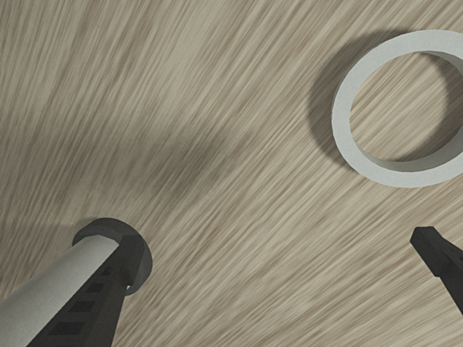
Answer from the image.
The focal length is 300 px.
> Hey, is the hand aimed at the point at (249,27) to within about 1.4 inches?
nope
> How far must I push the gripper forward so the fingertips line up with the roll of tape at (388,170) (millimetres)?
90 millimetres
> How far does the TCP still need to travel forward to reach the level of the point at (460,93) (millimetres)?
112 millimetres
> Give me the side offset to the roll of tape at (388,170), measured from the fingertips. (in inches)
right by 3.6 inches
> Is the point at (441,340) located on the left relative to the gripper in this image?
nope
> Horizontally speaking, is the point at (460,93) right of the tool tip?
yep
